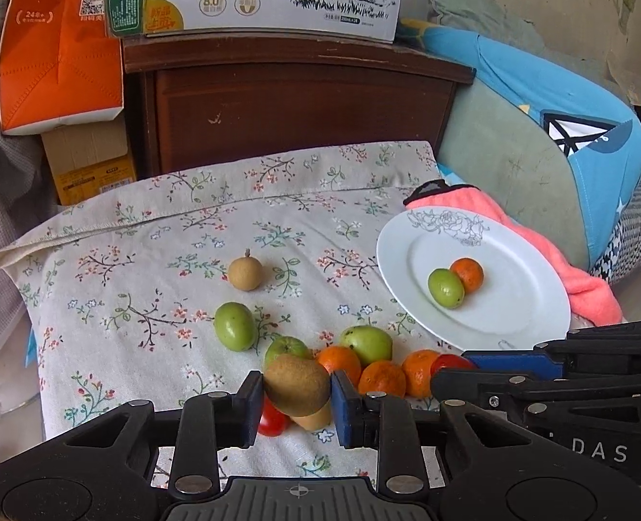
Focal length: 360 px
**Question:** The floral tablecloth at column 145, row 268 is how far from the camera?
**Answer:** The camera sees the floral tablecloth at column 145, row 268 at a depth of 280 mm.

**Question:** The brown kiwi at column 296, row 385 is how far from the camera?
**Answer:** The camera sees the brown kiwi at column 296, row 385 at a depth of 137 mm.

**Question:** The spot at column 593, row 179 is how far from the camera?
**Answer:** The camera sees the spot at column 593, row 179 at a depth of 356 mm.

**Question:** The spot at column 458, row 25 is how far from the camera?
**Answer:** The camera sees the spot at column 458, row 25 at a depth of 636 mm.

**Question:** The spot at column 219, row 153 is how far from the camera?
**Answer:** The camera sees the spot at column 219, row 153 at a depth of 395 mm.

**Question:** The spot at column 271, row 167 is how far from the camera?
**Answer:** The camera sees the spot at column 271, row 167 at a depth of 393 mm.

